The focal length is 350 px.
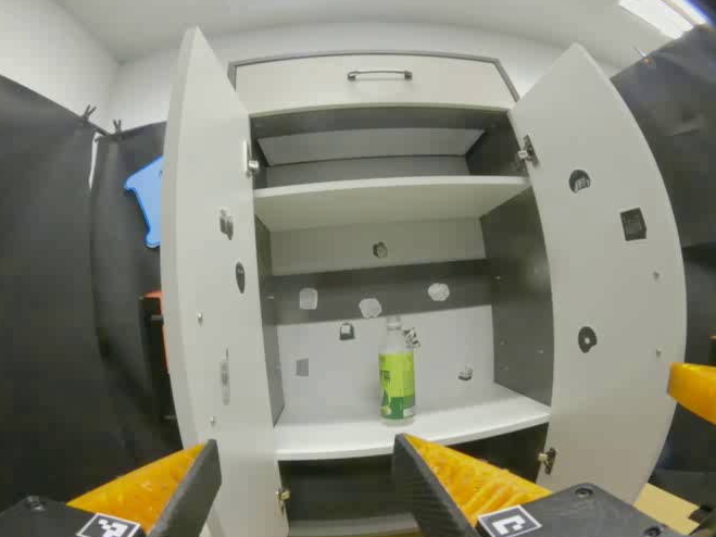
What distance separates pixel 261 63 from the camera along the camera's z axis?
0.50 meters

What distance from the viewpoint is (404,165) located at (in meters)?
0.76

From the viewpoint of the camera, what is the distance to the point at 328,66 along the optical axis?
50.5 cm

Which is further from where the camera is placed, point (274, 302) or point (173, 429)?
point (173, 429)

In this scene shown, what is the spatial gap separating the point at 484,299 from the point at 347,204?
0.39 meters

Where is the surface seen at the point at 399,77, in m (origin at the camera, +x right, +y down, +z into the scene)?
(0.083, -0.369, 0.510)

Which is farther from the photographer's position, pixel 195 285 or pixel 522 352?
pixel 522 352

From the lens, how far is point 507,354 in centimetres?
65.3

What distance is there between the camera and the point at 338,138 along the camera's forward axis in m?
0.62

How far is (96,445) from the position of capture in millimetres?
662

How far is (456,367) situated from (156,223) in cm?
95.2

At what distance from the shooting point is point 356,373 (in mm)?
691

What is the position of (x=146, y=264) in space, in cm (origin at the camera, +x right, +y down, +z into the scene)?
(-63.7, -2.1, 91.1)

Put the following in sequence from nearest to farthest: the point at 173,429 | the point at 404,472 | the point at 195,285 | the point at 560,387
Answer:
the point at 404,472 → the point at 195,285 → the point at 560,387 → the point at 173,429

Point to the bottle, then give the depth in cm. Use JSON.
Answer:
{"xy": [396, 371], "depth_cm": 54.1}

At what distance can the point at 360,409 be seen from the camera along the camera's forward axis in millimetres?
653

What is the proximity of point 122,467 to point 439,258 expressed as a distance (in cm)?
116.0

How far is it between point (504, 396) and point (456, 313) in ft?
0.74
